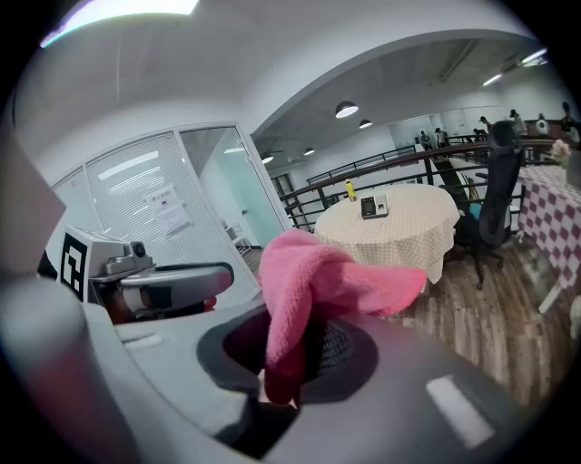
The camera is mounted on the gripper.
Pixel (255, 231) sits 3.23 m from the camera.
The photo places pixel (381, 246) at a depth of 0.58 m.
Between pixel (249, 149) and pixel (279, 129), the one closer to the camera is pixel (249, 149).
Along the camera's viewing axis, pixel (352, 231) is 0.79 m out.
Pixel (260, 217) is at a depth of 2.84 m.
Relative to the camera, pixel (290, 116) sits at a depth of 4.65 m.
